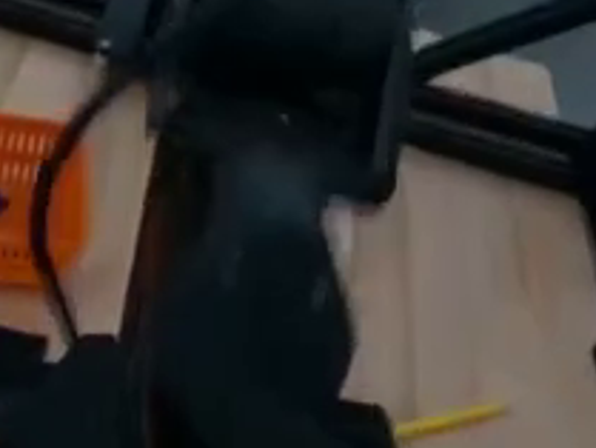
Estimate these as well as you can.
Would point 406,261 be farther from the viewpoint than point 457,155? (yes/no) No.
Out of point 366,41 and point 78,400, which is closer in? Point 78,400.
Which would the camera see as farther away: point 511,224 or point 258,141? Point 511,224.
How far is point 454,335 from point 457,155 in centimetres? 19.9 cm.
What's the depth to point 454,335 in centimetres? 68.3 cm.
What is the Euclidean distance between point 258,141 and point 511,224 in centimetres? 52.8 cm.
